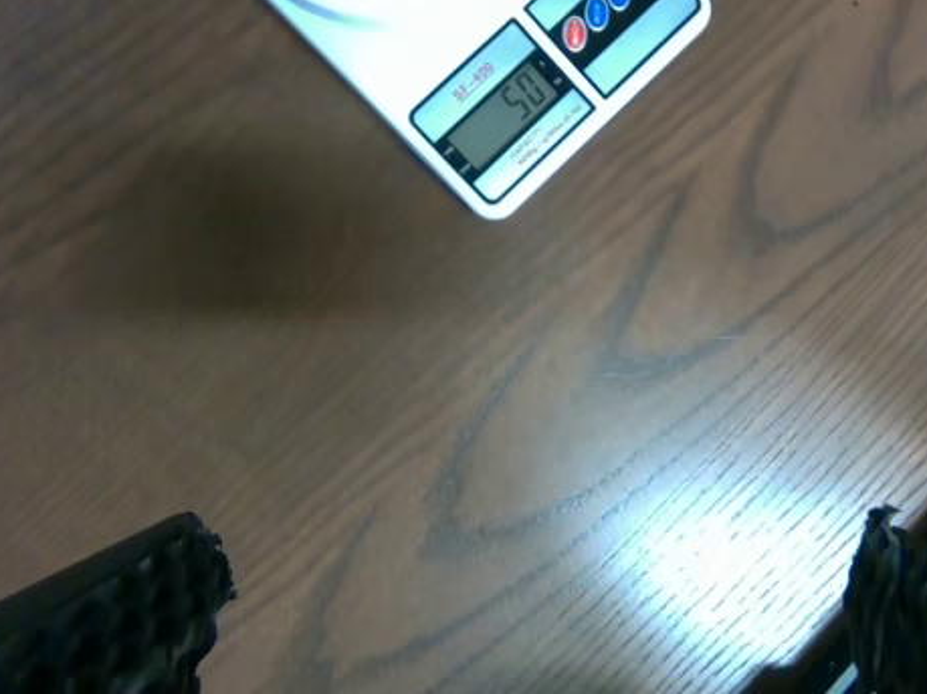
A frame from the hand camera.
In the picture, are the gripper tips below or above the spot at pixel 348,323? below
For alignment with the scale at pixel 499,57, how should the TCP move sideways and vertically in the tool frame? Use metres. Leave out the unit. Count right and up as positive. [-0.019, 0.054]
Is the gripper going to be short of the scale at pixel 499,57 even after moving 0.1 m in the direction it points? yes
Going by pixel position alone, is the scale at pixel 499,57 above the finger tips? yes
